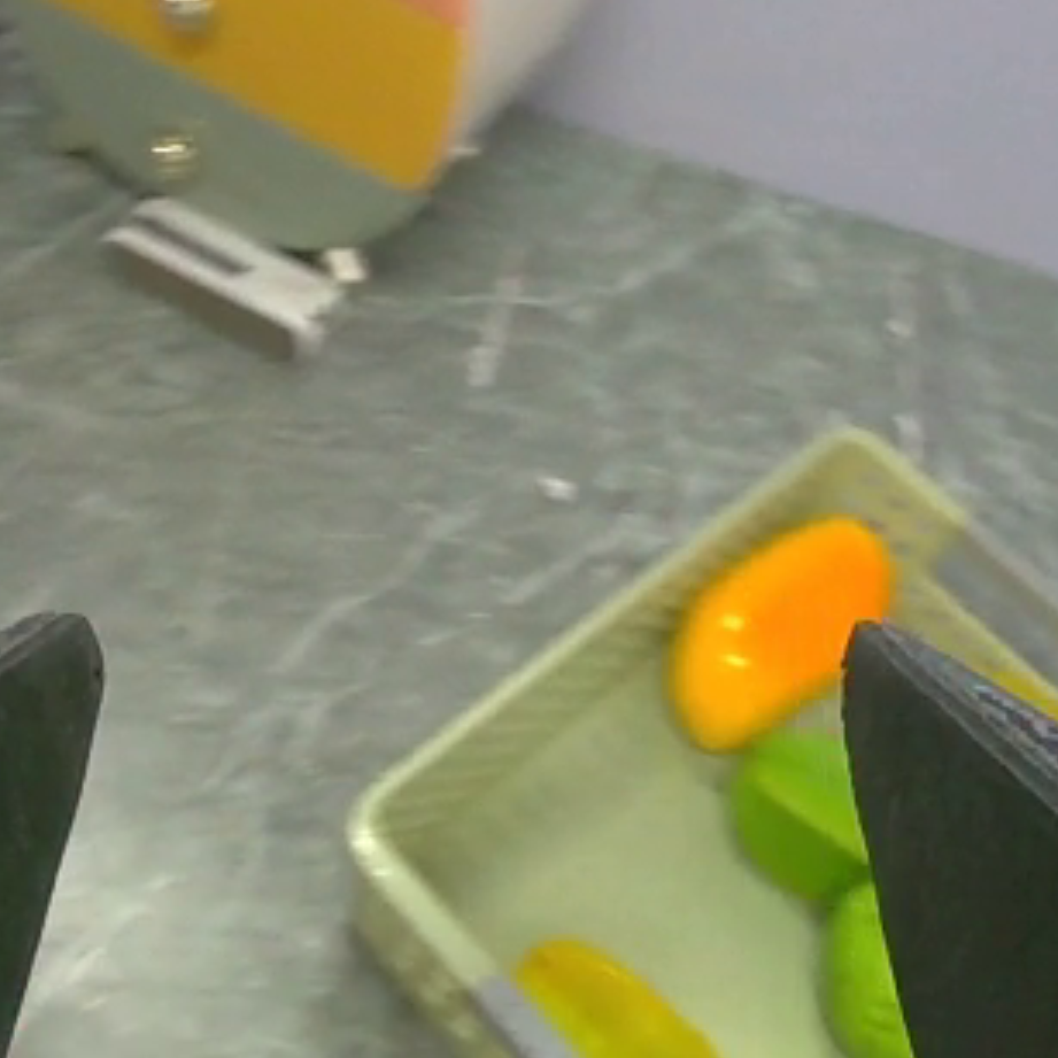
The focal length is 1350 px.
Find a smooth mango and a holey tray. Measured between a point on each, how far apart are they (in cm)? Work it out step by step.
Smooth mango: at (756, 653), depth ≈ 52.6 cm
Holey tray: at (560, 815), depth ≈ 51.4 cm
Gap in the image plane ≈ 9.8 cm
Depth gap = 52.6 - 51.4 = 1.2 cm
Straight-line distance = sqrt(gap in the image plane^2 + depth gap^2) = sqrt(9.8^2 + 1.2^2) = 9.9 cm
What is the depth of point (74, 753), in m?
0.14
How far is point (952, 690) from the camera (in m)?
0.12
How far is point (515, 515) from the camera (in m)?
0.60
